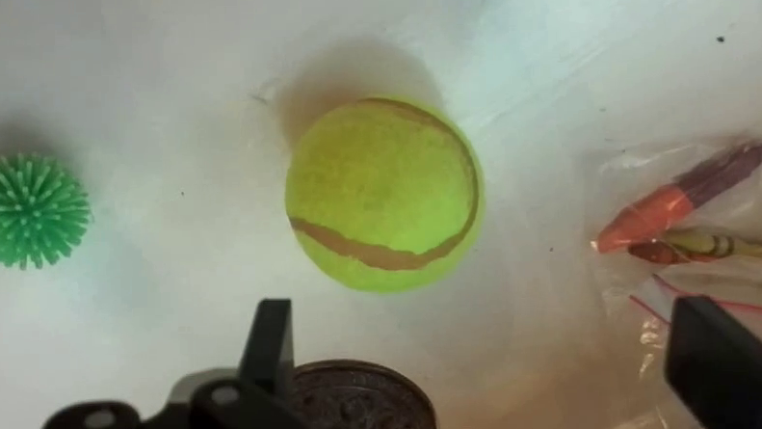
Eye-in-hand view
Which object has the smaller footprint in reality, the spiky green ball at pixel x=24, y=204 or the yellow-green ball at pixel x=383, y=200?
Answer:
spiky green ball
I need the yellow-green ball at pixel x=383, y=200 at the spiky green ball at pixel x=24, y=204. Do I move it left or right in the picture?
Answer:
left
